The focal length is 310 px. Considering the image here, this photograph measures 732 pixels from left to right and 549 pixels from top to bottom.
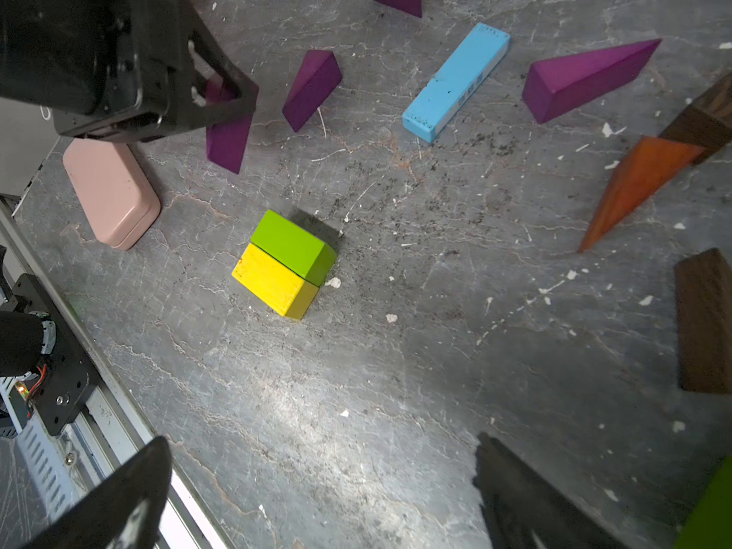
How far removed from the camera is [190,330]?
10.47 inches

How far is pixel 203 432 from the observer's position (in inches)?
9.50

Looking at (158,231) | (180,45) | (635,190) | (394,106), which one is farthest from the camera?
(158,231)

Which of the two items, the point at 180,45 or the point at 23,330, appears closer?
the point at 180,45

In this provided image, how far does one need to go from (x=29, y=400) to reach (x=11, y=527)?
0.365ft

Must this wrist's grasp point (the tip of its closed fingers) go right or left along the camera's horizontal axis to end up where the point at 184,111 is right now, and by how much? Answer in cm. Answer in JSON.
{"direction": "left", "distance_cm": 8.2}

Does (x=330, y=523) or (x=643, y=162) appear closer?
(x=643, y=162)

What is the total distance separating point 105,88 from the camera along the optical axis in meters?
0.130

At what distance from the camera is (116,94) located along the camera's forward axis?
127 millimetres

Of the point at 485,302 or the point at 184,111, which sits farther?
the point at 485,302

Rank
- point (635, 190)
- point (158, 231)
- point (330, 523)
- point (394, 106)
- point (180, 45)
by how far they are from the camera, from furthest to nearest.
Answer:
1. point (158, 231)
2. point (394, 106)
3. point (330, 523)
4. point (635, 190)
5. point (180, 45)

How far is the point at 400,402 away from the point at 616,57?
238 mm

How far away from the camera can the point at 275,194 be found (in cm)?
27.7

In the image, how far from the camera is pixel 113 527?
0.205ft

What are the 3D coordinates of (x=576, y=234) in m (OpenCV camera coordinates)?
(0.131, -0.024, 0.214)

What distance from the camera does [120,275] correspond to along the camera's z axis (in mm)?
303

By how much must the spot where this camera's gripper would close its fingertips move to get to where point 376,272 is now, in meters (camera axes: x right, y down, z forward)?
(0.017, -0.052, 0.143)

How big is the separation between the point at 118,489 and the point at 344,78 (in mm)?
313

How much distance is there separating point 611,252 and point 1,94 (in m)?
0.317

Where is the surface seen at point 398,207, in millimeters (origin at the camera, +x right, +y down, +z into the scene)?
(23, -49, 245)

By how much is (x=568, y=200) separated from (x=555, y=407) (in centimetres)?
12.2

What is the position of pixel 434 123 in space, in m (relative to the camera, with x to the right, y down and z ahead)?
(0.049, -0.105, 0.238)

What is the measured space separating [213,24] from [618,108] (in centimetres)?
41.8

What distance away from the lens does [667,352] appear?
0.190 m

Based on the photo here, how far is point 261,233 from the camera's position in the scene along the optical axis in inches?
9.25

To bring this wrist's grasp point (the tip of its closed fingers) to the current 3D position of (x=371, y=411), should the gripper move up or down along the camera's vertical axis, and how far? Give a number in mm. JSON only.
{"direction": "down", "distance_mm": 39}

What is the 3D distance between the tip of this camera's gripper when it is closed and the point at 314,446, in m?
0.143
